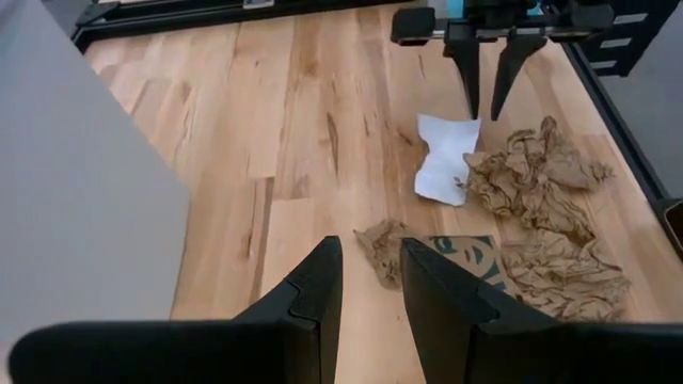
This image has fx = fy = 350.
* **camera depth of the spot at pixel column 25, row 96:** 7.3 in.
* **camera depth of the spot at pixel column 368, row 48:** 19.3 in.
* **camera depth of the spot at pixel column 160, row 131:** 17.7 in.
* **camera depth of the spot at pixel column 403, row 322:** 11.3 in.
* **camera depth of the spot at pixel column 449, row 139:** 15.0 in.
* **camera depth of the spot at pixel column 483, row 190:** 12.8 in.
